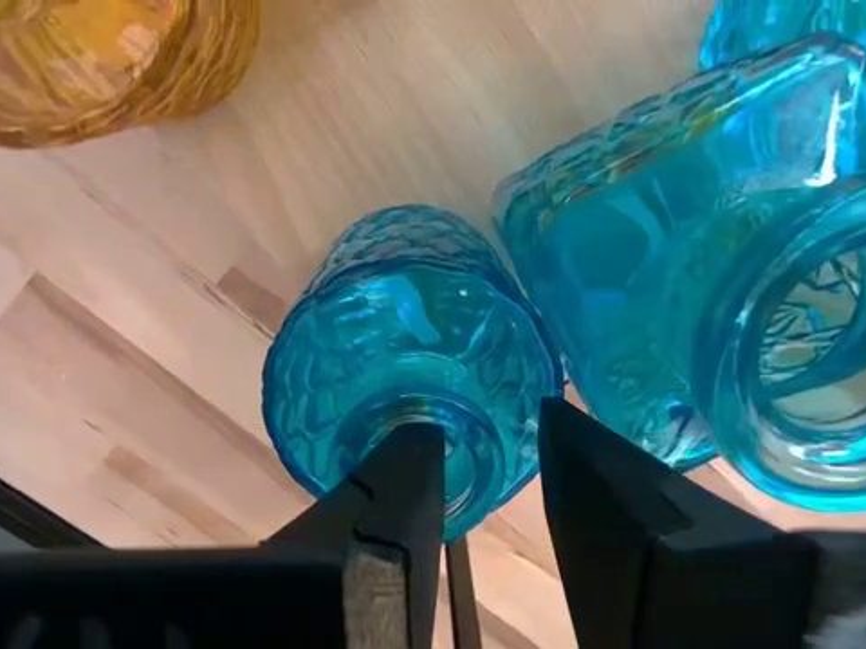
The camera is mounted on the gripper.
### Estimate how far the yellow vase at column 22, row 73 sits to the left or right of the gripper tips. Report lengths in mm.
I'd say 81 mm left.

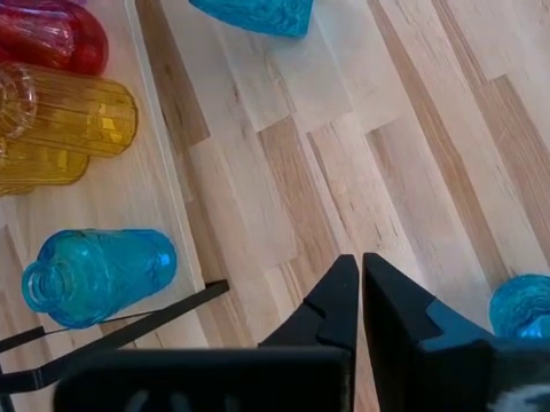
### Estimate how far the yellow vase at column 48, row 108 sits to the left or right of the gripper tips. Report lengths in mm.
I'd say 202 mm left.

